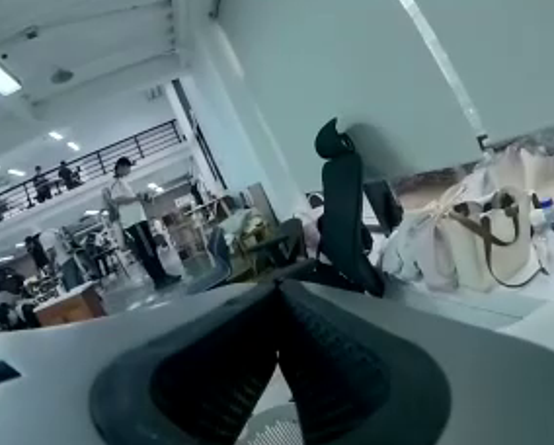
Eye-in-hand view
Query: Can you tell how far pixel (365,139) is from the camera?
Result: around 1344mm
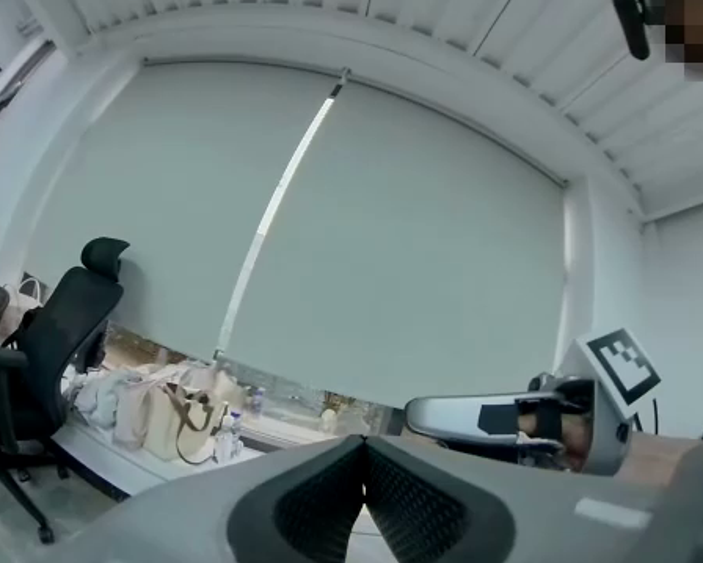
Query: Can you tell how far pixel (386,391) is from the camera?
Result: around 943mm
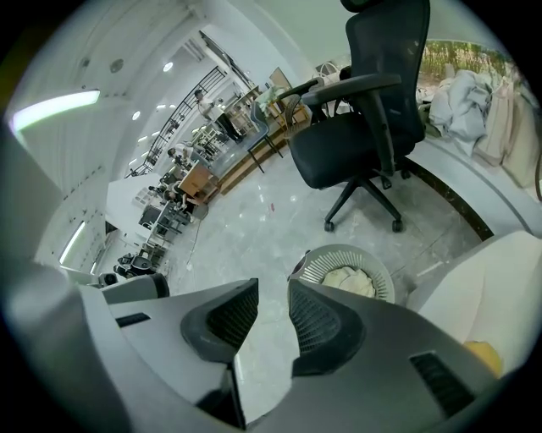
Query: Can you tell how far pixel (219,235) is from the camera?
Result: around 1675mm
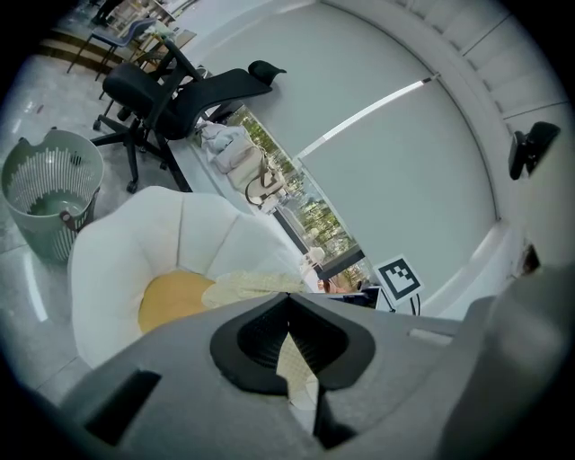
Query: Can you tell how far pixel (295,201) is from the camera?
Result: around 1418mm
